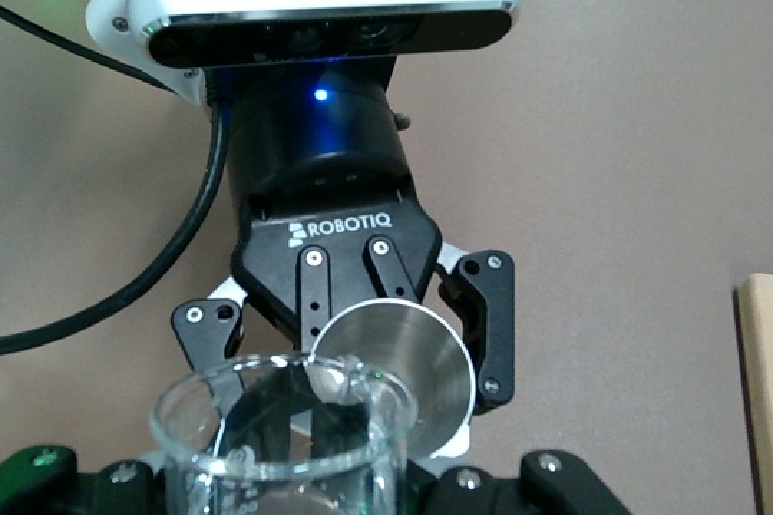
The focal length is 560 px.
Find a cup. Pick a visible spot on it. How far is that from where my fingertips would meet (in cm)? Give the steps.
Where the fingertips would meet: pixel (309, 425), depth: about 16.4 cm
Cup: pixel (287, 501), depth: about 10.6 cm
Forward = object depth - fingertip depth = 10.6 - 16.4 = -5.8 cm
Right of the fingertips: about 0.0 cm
Down from the fingertips: about -0.7 cm
Distance = sqrt(forward^2 + right^2 + down^2) = sqrt((-5.8)^2 + 0.0^2 + (-0.7)^2) = 5.8 cm
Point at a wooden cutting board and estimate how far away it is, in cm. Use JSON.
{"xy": [767, 299], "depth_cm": 28.5}
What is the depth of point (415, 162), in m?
0.38
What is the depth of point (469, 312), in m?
0.18
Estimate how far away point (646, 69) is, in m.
0.39
